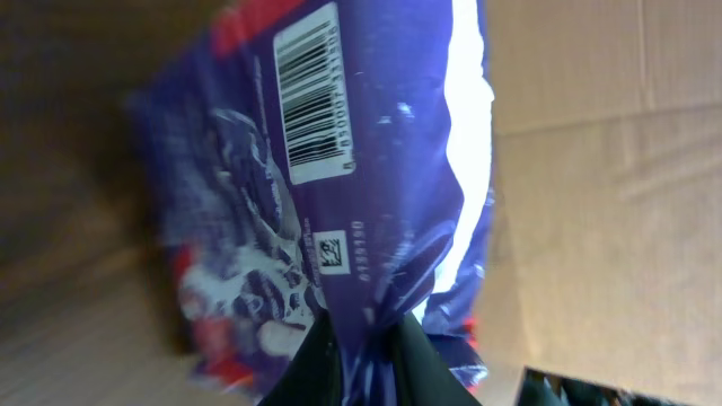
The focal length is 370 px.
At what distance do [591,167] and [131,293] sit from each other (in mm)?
502

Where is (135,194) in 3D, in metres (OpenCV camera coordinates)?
(-0.086, -0.003, 0.141)

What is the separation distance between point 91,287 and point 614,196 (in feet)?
1.731

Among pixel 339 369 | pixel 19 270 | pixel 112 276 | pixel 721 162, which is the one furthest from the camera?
pixel 721 162

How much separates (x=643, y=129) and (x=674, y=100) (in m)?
0.038

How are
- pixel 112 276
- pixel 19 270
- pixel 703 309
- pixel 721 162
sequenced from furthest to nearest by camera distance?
pixel 703 309, pixel 721 162, pixel 112 276, pixel 19 270

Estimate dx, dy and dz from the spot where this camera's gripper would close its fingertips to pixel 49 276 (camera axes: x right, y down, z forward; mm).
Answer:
(-99, -10, 22)

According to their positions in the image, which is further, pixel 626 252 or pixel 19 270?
pixel 626 252

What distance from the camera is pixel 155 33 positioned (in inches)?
5.85

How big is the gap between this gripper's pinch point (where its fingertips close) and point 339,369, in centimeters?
2.0

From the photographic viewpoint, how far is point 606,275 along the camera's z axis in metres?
0.488

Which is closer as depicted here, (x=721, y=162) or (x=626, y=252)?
(x=721, y=162)

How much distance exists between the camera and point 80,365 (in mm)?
123

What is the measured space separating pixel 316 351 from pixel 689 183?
51.3cm

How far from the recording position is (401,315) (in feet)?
0.264

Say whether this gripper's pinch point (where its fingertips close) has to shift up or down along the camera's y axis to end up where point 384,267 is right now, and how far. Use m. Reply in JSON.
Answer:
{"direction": "up", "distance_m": 0.020}

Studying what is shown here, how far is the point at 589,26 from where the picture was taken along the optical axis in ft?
1.350

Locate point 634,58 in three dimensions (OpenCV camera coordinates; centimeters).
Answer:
(30.5, -15.8, 39.9)

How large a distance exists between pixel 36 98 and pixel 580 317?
2.043 ft

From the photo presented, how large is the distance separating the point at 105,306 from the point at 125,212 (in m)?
0.034

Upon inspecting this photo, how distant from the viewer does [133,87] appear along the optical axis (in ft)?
0.464

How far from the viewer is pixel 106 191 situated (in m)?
0.133

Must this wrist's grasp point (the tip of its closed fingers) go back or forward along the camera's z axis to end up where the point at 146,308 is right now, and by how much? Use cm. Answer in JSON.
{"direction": "forward", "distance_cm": 4.7}

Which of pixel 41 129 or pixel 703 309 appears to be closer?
pixel 41 129

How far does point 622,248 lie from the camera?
0.467 meters

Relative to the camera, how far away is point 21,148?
114 mm

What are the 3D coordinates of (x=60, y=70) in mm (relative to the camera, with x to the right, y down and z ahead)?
(-101, -44, 123)
